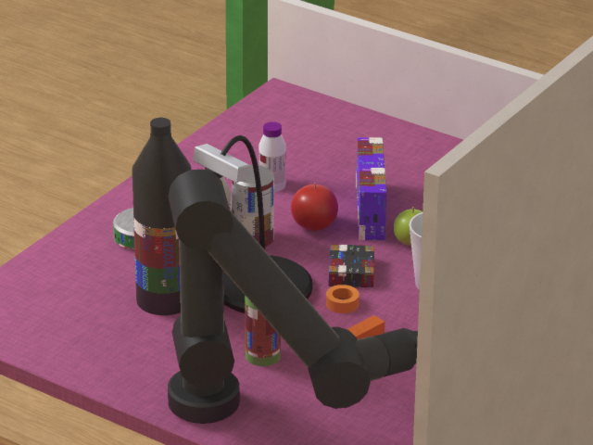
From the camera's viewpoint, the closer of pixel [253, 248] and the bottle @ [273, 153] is pixel [253, 248].
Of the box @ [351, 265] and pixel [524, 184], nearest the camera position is pixel [524, 184].
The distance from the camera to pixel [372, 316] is 3.52 m.
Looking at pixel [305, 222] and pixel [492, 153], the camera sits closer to pixel [492, 153].
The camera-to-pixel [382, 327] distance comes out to 3.51 m.
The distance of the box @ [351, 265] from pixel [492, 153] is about 0.75 m.
